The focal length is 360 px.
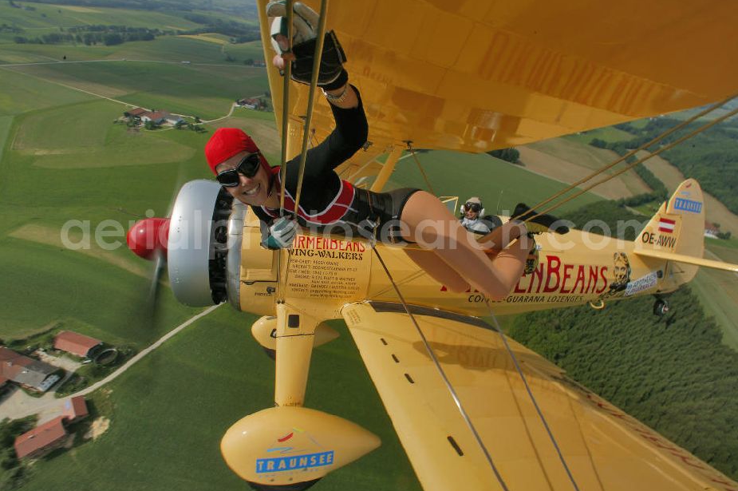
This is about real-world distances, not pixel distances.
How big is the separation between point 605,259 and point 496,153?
16.4m

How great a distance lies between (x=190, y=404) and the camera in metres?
4.37

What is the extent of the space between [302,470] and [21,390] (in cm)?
383

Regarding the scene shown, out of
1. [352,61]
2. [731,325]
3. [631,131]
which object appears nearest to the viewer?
[352,61]

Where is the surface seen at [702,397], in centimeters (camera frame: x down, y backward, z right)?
(217, -526, 476)

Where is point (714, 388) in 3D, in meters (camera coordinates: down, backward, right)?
(2.10, -5.41, 5.07)

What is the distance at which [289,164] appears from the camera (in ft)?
7.30

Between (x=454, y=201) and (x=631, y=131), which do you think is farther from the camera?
(x=631, y=131)

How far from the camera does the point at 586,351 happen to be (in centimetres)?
588

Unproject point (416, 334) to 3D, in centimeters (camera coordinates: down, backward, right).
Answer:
(96, -386, 50)

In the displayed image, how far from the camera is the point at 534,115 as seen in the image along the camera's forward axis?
2.31 m

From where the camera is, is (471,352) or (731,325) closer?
(471,352)

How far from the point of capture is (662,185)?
1780 cm

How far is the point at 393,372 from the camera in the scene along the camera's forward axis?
3.19m

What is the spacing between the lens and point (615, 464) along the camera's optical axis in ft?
8.95

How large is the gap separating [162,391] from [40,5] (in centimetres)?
7664

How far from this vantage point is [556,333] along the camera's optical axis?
6.15 metres

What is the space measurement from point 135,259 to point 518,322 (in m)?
7.12

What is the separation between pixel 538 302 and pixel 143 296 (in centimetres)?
473

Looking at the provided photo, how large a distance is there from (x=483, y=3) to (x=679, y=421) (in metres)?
6.12

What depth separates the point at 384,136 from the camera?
3555mm

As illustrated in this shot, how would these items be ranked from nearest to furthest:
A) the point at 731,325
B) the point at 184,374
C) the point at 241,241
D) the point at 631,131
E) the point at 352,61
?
the point at 352,61
the point at 241,241
the point at 184,374
the point at 731,325
the point at 631,131

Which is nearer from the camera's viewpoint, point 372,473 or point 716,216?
point 372,473
